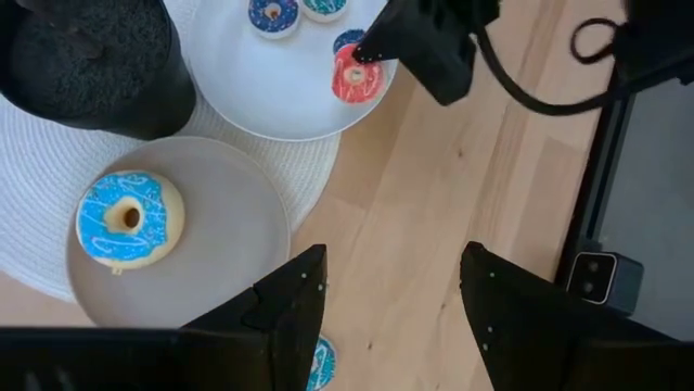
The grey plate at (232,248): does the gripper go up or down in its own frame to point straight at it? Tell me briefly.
You'd move down.
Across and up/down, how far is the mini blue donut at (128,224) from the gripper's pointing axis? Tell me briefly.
You'd move 20.2 cm to the left and 6.7 cm down.
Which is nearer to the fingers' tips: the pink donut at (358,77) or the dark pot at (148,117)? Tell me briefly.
The pink donut is nearest.
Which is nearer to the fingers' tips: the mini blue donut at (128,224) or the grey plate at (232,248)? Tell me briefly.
The grey plate is nearest.
